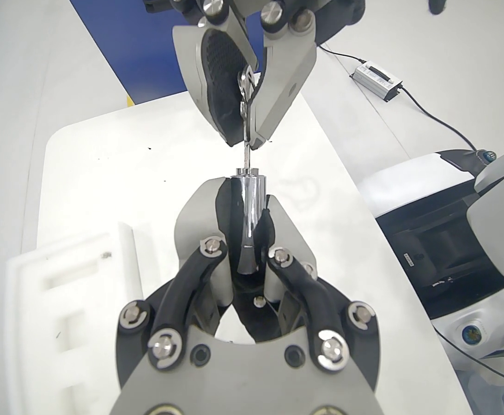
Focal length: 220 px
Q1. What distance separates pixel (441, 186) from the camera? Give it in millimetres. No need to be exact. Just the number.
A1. 669

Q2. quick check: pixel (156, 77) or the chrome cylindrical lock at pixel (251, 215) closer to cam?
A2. chrome cylindrical lock at pixel (251, 215)

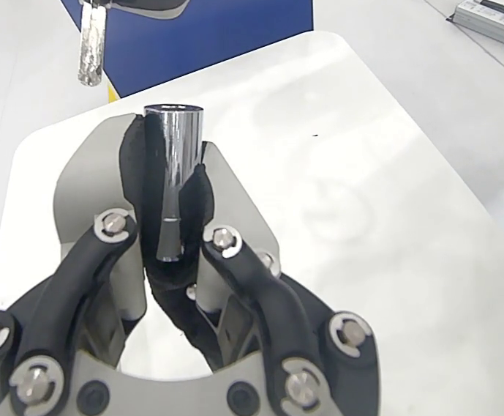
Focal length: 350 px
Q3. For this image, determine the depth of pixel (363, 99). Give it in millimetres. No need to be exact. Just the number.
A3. 496

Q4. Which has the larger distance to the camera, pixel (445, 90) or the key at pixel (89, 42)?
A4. pixel (445, 90)

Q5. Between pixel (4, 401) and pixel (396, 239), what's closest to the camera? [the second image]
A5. pixel (4, 401)

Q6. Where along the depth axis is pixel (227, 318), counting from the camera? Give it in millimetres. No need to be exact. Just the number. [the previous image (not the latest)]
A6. 336

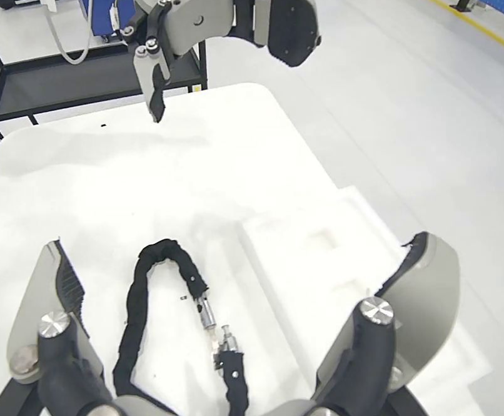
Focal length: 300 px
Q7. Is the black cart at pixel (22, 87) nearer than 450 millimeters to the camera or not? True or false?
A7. false

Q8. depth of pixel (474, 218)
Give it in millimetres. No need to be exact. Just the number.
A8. 1338

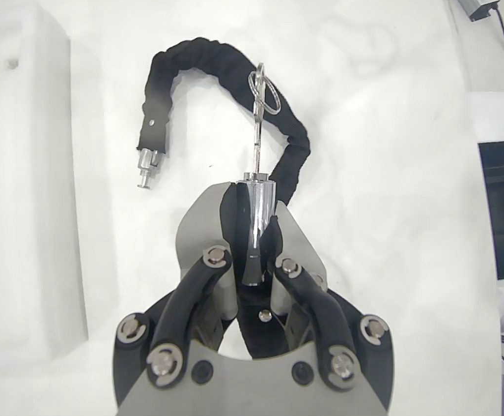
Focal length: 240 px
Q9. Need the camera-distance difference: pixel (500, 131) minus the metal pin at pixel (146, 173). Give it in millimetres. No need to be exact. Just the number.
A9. 289

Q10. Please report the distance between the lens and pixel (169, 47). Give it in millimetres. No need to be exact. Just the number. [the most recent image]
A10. 219

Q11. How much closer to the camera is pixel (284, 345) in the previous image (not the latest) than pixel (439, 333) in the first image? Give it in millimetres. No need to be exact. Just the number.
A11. 125

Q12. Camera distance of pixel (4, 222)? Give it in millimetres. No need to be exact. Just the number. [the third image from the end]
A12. 485

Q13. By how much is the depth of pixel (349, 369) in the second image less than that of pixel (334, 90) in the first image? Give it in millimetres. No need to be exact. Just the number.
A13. 1251

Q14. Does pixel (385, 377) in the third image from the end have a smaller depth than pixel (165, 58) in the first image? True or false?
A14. true

